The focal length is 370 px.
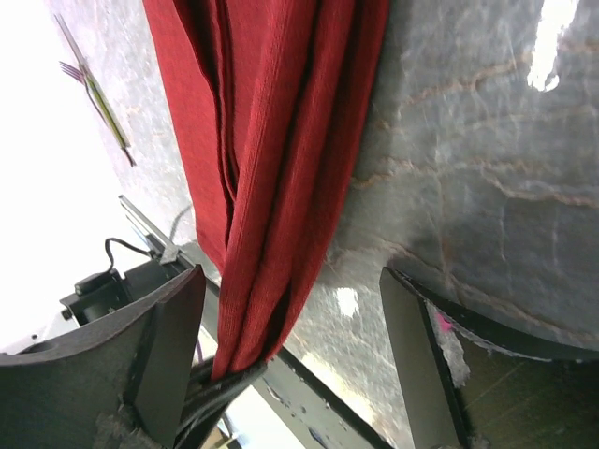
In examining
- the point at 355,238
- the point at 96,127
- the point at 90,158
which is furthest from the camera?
the point at 90,158

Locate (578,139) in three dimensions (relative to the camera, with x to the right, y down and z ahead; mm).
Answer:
(62, -19, 80)

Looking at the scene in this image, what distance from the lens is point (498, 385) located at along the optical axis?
0.213 ft

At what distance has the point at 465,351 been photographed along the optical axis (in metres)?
0.077

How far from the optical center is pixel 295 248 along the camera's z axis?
145 mm

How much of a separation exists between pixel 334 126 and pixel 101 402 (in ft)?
0.328

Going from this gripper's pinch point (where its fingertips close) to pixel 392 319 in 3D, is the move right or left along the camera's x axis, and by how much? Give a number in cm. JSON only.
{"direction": "right", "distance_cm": 3.7}

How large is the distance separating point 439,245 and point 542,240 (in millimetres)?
33

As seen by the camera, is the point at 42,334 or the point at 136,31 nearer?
the point at 136,31

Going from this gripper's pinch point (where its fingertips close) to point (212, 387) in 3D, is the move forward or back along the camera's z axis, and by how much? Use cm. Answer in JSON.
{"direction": "forward", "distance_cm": 2.4}

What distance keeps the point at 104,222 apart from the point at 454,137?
32.30 inches

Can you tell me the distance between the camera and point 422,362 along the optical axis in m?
0.103

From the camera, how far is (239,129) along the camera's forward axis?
0.613 feet

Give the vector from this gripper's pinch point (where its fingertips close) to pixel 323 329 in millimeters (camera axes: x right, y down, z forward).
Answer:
(18, 44, 76)

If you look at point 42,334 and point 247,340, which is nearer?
point 247,340

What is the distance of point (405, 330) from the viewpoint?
118mm

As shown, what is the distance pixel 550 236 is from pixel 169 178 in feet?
1.128

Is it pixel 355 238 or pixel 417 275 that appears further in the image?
pixel 355 238

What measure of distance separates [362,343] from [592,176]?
0.138 meters

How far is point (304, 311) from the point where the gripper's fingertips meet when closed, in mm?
94

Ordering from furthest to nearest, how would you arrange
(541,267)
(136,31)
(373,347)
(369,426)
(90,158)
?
(90,158) > (136,31) > (369,426) > (373,347) > (541,267)

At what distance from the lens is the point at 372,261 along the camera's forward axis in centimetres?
15.7

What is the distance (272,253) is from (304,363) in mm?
164

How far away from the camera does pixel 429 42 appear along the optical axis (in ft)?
0.321

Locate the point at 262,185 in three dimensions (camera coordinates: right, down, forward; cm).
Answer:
(-1.2, -1.4, 12.6)

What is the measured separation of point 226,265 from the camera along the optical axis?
146mm

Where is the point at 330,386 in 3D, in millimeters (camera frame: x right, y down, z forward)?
(23, 112, 253)
